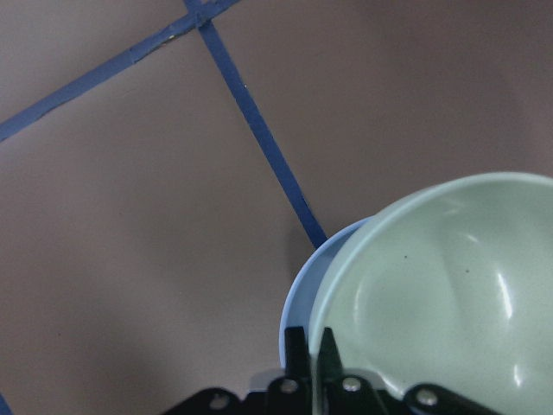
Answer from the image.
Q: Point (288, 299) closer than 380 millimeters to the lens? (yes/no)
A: Yes
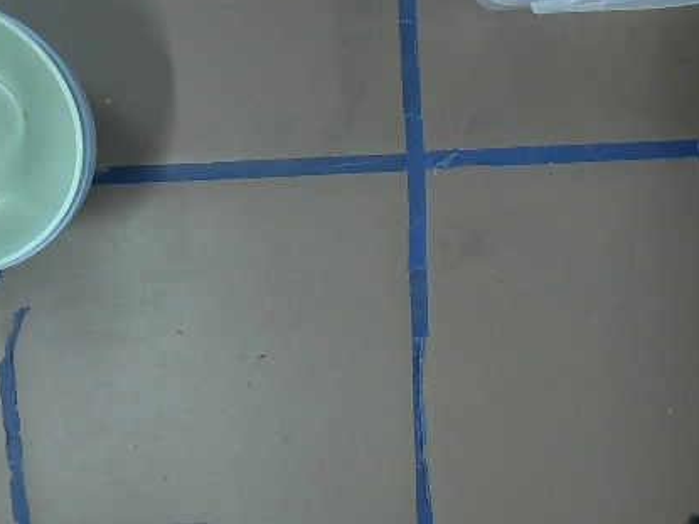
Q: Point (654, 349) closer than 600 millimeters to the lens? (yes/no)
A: Yes
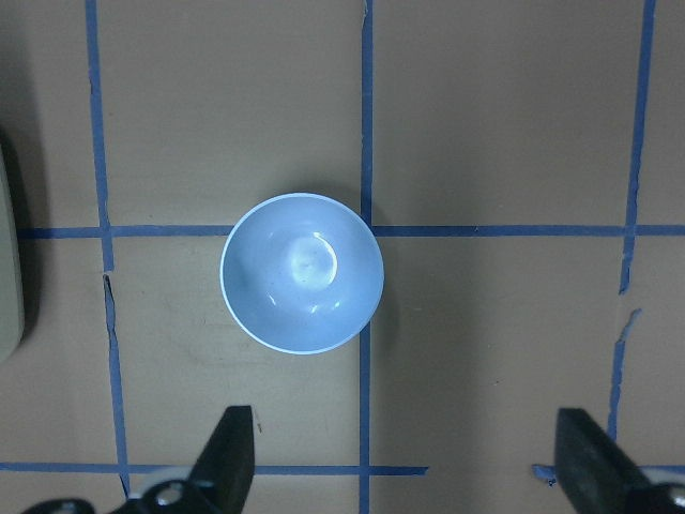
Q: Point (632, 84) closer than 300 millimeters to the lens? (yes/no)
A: No
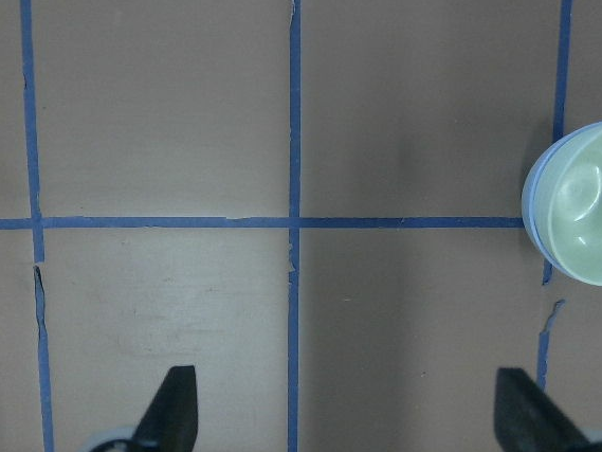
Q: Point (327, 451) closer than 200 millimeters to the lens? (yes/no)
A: No
